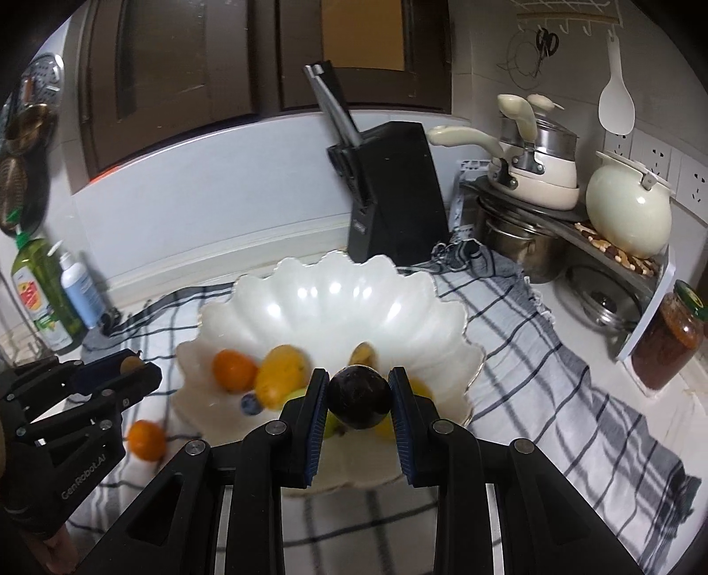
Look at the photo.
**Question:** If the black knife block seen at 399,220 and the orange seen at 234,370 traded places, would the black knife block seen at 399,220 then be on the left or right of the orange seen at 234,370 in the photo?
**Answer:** left

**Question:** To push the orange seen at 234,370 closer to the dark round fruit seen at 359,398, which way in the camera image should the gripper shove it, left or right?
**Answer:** right

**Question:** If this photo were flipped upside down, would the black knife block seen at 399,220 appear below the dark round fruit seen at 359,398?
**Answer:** yes

